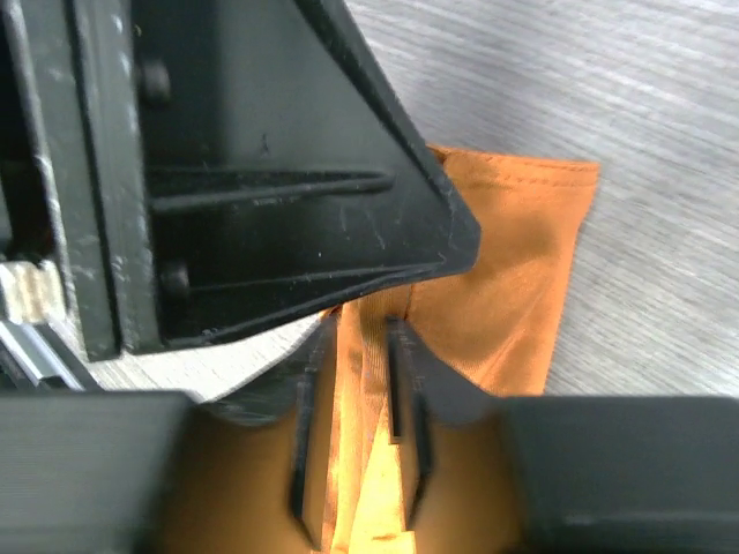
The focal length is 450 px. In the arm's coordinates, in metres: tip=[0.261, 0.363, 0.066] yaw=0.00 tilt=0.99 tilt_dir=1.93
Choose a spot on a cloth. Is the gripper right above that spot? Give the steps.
Cloth: at (489, 320)
Where the gripper would land: (383, 327)
Gap right in the image ≈ 0.033 m
Gap up in the image ≈ 0.003 m
Image right, in the arm's axes = (cos(yaw), sin(yaw)) = (cos(0.00), sin(0.00)) = (1.000, 0.000)
Image up, in the arm's axes = (-sin(yaw), cos(yaw)) = (0.000, 1.000)
Move = gap right * image right + gap up * image up = 0.033 * (1.000, 0.000) + 0.003 * (0.000, 1.000) = (0.033, 0.003) m
New position = tip + move = (0.261, 0.363) + (0.033, 0.003) = (0.294, 0.366) m
Distance to move = sqrt(0.033^2 + 0.003^2) = 0.033 m
Lined up (within 0.02 m)? 0.033 >= 0.02, so no
